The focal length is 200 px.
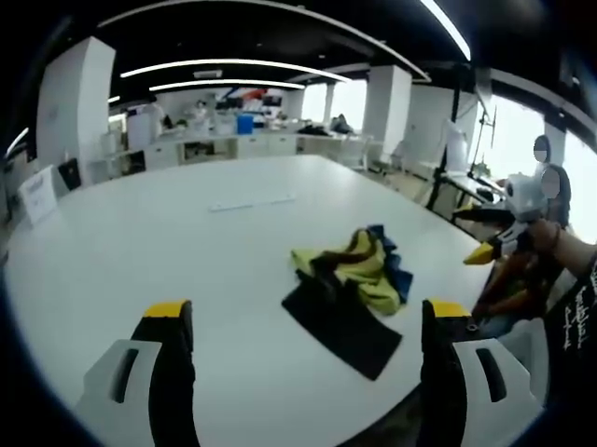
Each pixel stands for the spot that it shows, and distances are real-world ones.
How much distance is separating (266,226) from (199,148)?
4366mm

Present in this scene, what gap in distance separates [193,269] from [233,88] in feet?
22.254

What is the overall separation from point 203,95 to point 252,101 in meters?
1.619

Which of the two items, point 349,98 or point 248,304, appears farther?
point 349,98

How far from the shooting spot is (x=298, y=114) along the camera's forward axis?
19.363ft

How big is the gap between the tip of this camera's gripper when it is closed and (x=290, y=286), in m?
0.201

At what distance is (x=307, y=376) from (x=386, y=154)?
4.013 m

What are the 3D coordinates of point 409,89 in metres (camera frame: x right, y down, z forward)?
(2.478, -3.116, 3.479)

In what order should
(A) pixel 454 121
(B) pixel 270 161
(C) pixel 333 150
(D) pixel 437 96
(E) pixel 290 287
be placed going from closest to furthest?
(E) pixel 290 287 < (A) pixel 454 121 < (B) pixel 270 161 < (C) pixel 333 150 < (D) pixel 437 96

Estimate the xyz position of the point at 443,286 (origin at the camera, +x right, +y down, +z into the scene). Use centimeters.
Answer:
(29.0, 13.9, 32.7)

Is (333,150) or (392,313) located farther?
(333,150)

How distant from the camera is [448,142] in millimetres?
636

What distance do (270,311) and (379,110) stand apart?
4.685 meters

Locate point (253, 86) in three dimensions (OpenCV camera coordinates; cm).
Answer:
(-175.5, -448.3, 534.0)

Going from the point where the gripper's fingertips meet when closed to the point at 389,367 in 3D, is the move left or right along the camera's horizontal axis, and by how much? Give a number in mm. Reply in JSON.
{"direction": "right", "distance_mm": 113}

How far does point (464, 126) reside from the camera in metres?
2.991

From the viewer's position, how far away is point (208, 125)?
1.901 metres

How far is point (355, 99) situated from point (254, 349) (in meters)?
5.838

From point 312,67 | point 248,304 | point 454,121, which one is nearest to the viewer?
point 248,304

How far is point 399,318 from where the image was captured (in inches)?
10.49

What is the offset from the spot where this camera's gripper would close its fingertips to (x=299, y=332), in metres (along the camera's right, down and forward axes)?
(-0.006, 0.103, 0.116)

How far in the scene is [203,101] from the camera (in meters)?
4.688

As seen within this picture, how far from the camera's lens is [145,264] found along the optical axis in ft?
0.964

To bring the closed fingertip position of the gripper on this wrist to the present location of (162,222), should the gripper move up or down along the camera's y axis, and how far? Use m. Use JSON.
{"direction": "up", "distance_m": 0.046}

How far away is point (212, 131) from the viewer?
6.703 ft

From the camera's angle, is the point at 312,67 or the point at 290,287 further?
the point at 312,67

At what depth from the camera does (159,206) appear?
497 mm
